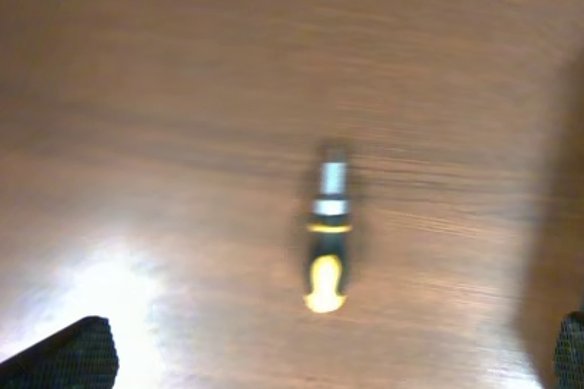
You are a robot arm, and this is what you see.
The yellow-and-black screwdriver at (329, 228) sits 23.2 centimetres from the gripper's fingertips.
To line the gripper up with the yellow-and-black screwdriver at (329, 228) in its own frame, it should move 0.6 centimetres left and 10.6 centimetres down.
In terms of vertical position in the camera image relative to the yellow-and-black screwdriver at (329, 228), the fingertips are further down.
